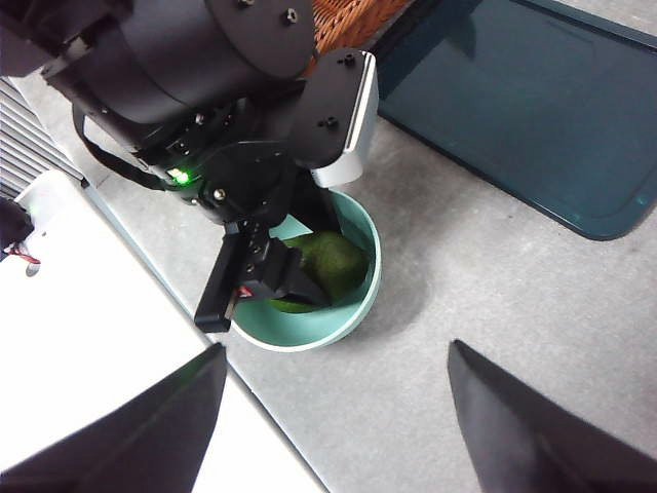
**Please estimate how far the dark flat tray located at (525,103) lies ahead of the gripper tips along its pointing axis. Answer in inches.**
10.9 in

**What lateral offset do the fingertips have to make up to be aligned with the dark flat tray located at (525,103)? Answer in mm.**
right 148 mm

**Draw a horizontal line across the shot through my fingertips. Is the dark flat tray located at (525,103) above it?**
yes

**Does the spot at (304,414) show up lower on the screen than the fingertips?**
yes

